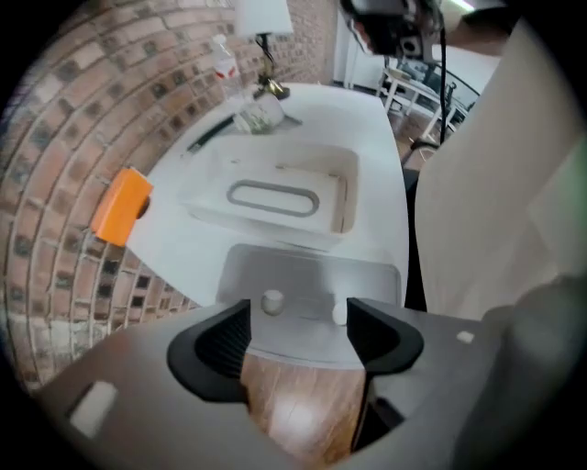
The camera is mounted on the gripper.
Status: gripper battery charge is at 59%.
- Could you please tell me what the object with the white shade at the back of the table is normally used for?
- It is a lamp, which is normally used to light up a room or a work area.
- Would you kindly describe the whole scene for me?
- A white table stands beside a brick-patterned wall, with a white bin, a grey tray or lid, an orange box, a lamp and a few other items on or around it. The gripper's black fingers reach in from the bottom, with a wood-look floor visible between them. Another piece of dark equipment and some furniture can be seen towards the upper right.
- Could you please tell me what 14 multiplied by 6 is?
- It is 84.
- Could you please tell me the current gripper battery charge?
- The gripper battery charge is at 59%.
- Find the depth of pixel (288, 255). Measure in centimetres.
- Maybe 16.5 centimeters.
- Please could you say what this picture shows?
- It shows a gripper's view of a white table with a pale bin and several other objects on it, next to a brick-patterned wall.
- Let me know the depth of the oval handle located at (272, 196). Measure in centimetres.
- Depth: 19.8 centimeters.
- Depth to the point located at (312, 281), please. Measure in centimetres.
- I'd say 15.3 centimeters.
